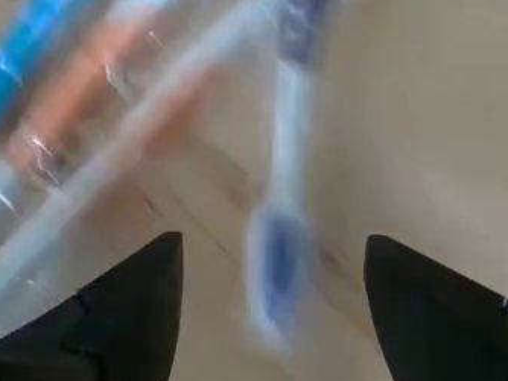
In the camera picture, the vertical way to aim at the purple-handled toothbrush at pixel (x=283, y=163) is up.
